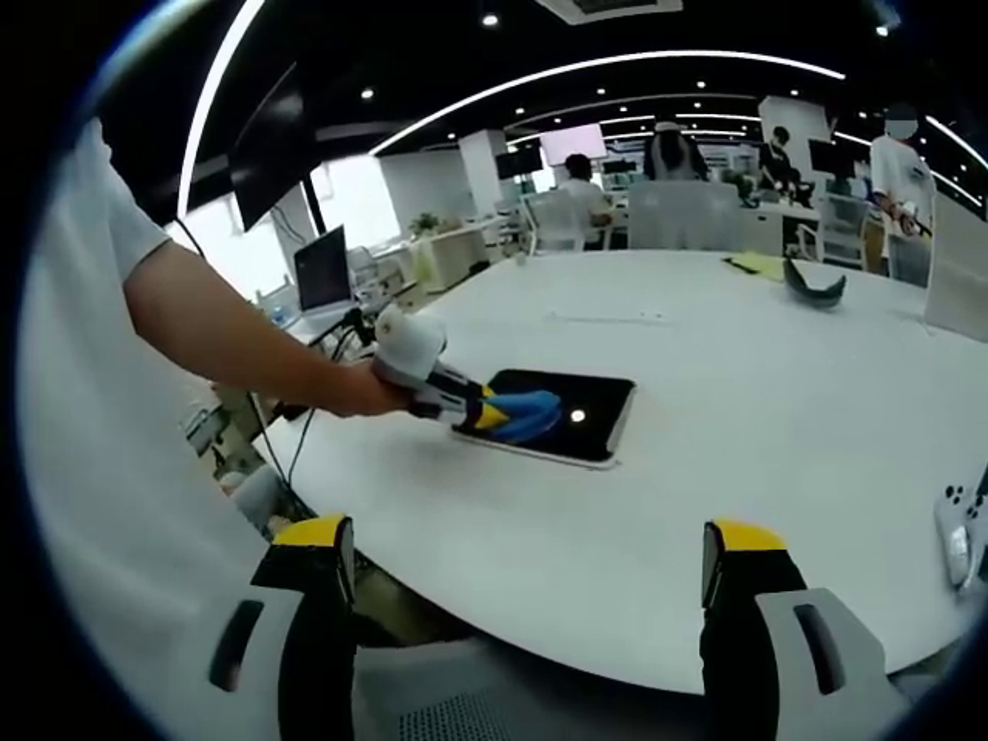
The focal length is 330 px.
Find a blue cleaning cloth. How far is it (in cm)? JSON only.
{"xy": [533, 412], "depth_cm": 40.8}
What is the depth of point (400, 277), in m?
4.464
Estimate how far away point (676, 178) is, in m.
1.814
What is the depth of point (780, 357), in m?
0.397
